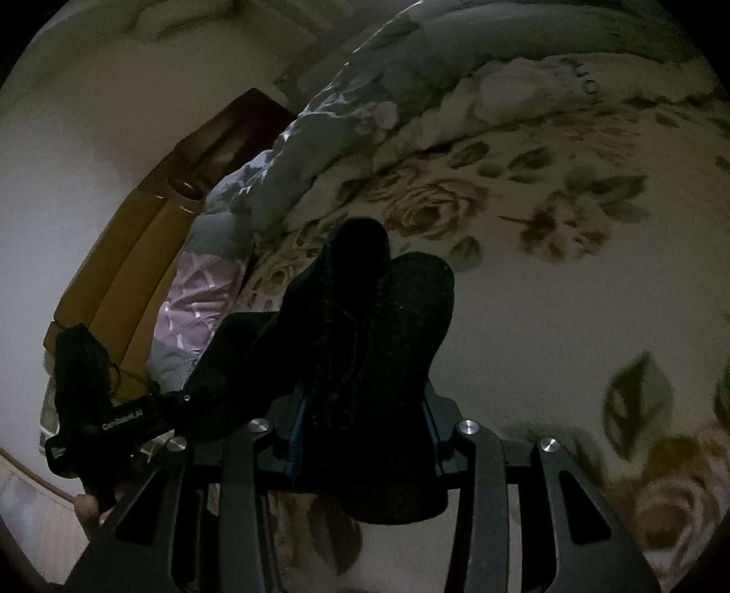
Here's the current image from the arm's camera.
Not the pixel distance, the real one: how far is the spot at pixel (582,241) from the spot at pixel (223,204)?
0.940 m
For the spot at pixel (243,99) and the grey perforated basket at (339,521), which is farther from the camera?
I don't see the grey perforated basket anywhere in the frame.
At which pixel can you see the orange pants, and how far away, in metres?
I can't find the orange pants in this picture.
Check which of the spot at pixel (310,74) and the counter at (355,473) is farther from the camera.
I can't see the counter here.
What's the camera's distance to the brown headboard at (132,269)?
The depth is 0.793 m.
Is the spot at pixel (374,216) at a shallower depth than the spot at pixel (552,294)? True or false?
false
